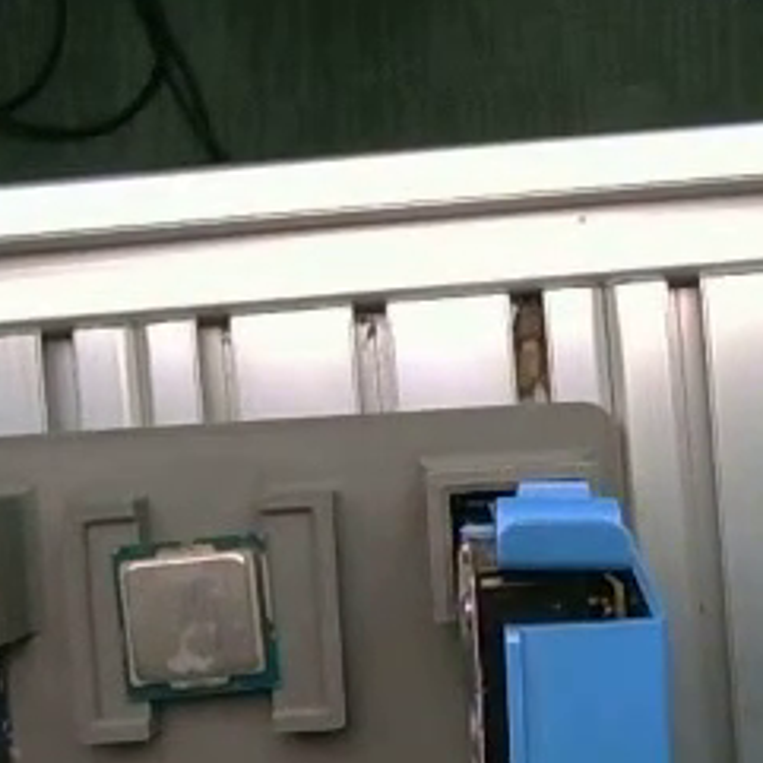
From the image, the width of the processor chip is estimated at 34 mm.
